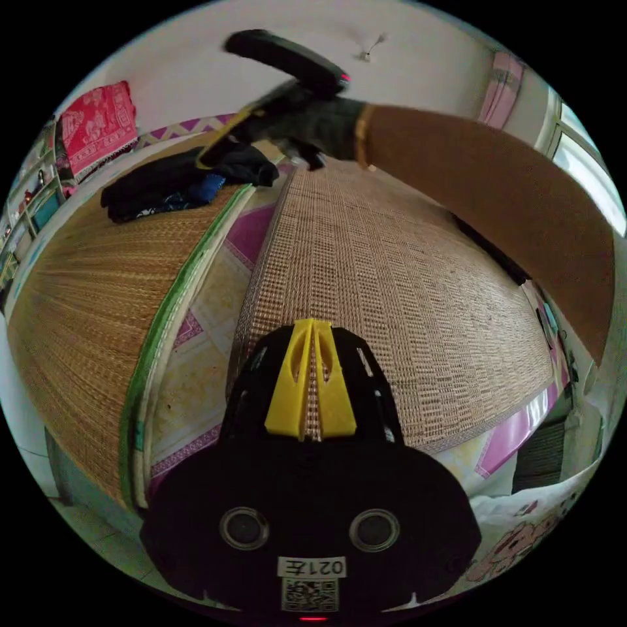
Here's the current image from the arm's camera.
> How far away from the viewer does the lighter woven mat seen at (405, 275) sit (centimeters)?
about 29.7 cm
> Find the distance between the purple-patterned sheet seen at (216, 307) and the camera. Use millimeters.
about 211 mm
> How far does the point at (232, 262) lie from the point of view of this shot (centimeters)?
about 25.0 cm
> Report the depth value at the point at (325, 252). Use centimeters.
about 28.1 cm
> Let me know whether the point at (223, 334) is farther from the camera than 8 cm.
yes
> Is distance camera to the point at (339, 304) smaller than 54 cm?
yes
